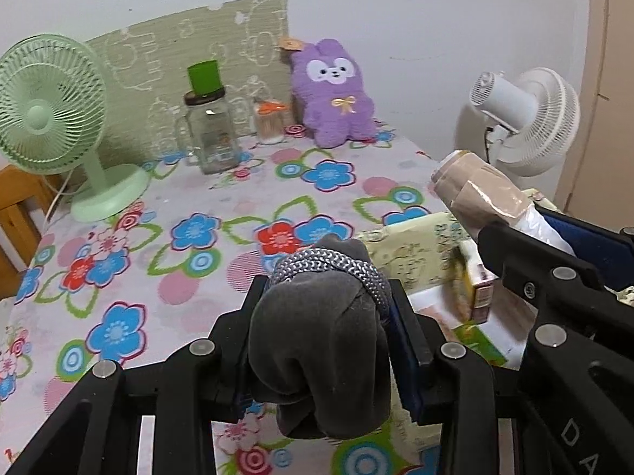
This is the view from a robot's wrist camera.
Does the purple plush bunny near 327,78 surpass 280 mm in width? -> no
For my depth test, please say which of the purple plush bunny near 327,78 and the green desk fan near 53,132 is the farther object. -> the purple plush bunny
